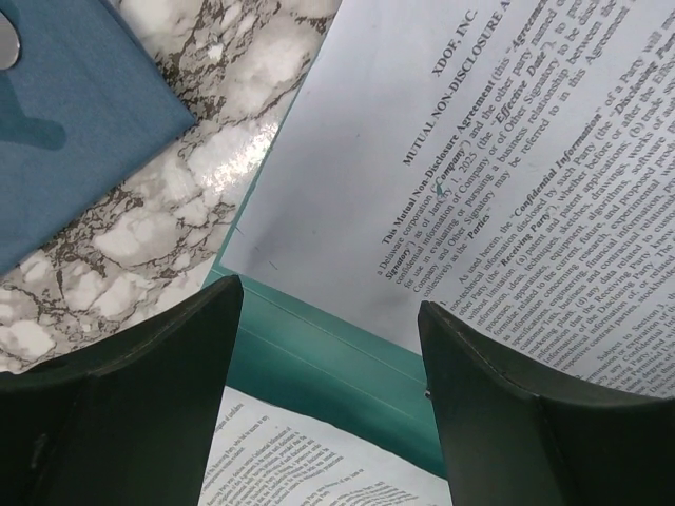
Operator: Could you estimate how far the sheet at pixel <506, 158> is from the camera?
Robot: That's 14.4 cm.
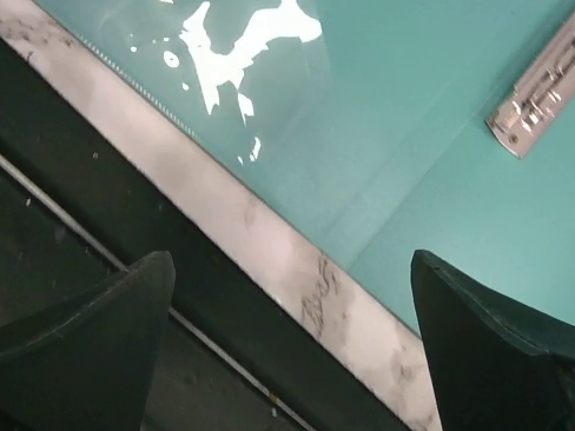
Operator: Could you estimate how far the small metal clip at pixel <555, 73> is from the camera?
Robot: That's 23.4 cm.
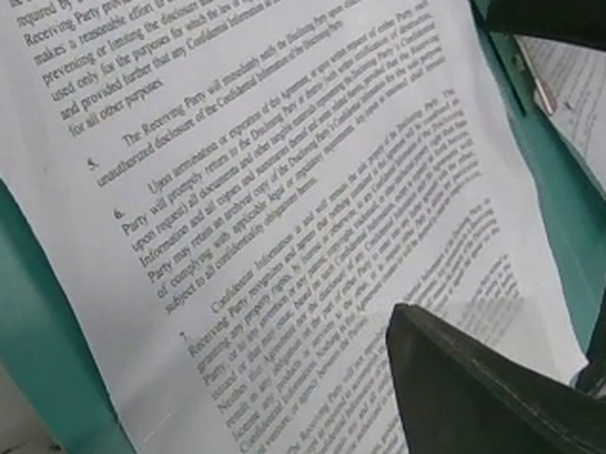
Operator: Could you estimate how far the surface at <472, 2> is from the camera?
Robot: That's 33.5 cm.
